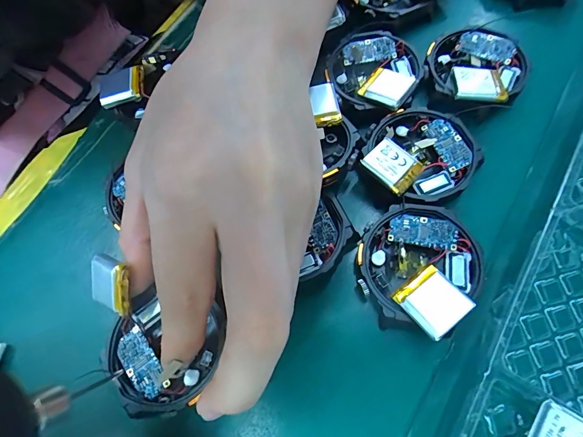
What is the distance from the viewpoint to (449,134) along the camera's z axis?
0.162 metres

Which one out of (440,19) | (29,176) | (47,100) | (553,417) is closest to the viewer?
(553,417)

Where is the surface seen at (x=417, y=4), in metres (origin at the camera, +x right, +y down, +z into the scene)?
(0.073, -0.123, 0.198)

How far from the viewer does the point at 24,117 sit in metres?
0.300

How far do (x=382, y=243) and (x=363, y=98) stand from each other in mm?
75

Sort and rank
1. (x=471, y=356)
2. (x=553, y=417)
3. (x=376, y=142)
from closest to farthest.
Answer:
(x=553, y=417) → (x=471, y=356) → (x=376, y=142)

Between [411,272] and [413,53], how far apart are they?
0.116 meters

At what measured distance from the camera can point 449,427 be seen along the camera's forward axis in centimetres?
12.4

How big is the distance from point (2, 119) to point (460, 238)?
0.369 m

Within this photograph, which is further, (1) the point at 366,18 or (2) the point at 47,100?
(2) the point at 47,100

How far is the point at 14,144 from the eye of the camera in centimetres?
30.5

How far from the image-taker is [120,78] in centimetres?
18.0

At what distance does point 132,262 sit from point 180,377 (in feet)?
0.163

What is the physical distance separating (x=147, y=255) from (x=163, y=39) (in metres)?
0.151

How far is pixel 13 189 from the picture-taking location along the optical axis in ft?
0.592

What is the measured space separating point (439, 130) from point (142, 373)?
0.551 ft

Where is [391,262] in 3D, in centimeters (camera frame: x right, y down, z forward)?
(4.3, 1.9, 14.8)

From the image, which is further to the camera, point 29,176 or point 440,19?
point 440,19

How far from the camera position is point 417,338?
0.464 ft

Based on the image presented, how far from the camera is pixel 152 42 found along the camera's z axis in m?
0.214

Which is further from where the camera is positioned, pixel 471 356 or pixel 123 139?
pixel 123 139

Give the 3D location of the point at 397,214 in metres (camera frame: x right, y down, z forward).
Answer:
(0.046, -0.002, 0.150)

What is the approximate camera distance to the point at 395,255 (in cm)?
14.9
